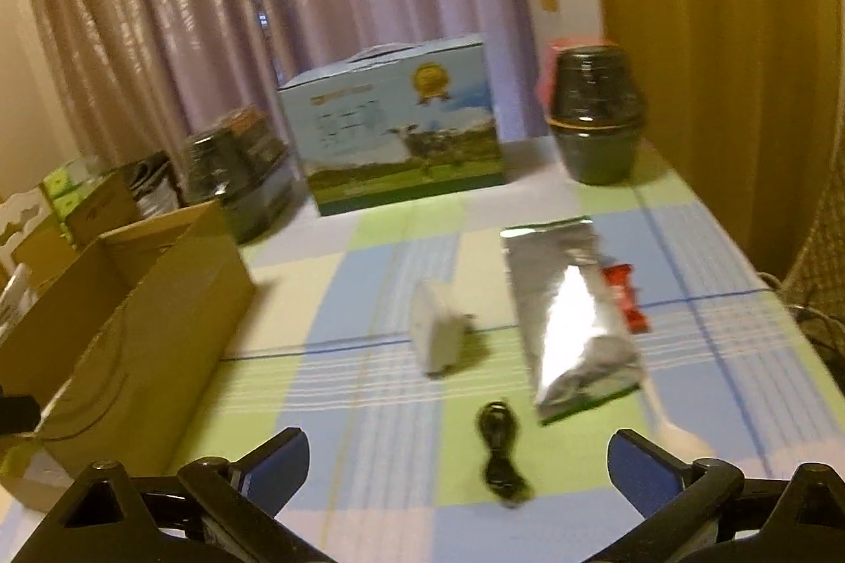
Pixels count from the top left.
To shove the silver foil pouch toward the middle of the image, which side of it do you press on, right or left?
[A] left
[B] right
-> B
To make the centring error on the silver foil pouch worse, should the camera be rotated left or right?
[A] left
[B] right
-> A
